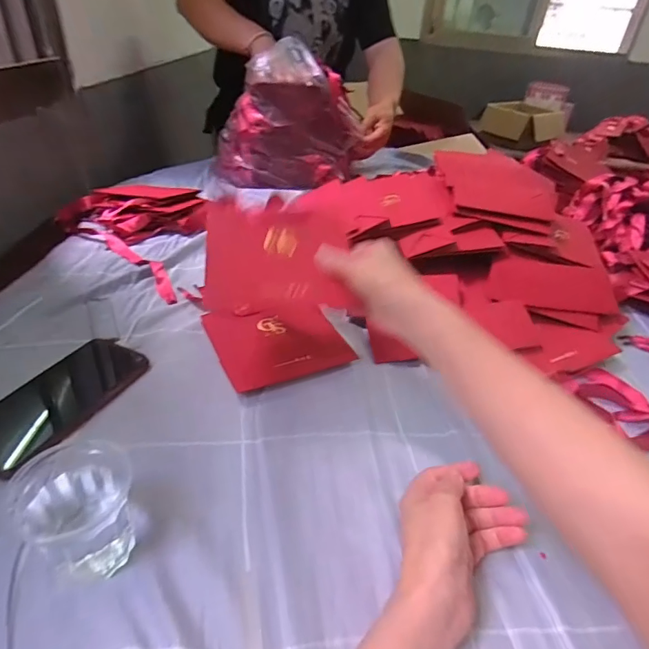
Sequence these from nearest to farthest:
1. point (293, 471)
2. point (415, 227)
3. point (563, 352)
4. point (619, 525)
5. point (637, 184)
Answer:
point (619, 525) < point (293, 471) < point (563, 352) < point (415, 227) < point (637, 184)

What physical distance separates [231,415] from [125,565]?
152 mm

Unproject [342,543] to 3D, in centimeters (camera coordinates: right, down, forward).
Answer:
(1.4, 16.5, 33.3)

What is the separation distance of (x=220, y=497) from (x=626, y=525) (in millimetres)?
275

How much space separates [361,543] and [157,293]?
0.407m

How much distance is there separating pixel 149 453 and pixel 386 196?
18.56 inches

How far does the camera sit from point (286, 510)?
0.349 metres

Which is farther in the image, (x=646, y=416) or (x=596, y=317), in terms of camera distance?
(x=596, y=317)

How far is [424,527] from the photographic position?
0.280 m

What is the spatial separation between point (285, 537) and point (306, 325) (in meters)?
0.247

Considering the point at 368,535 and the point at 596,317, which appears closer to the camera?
the point at 368,535

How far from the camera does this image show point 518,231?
24.26 inches

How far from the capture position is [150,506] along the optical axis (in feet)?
1.121

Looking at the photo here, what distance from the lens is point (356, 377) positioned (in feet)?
1.592

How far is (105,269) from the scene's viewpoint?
2.016ft

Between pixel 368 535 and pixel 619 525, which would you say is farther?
pixel 368 535

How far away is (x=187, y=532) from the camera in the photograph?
331mm

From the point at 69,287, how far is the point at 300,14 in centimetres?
79.2

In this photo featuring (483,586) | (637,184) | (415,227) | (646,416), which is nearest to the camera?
(483,586)

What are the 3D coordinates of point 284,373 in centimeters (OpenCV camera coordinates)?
(-4.3, 5.2, 47.5)

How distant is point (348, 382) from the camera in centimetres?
47.9

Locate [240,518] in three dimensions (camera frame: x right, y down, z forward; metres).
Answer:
(-0.066, 0.151, 0.344)

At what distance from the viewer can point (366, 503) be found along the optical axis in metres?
0.362
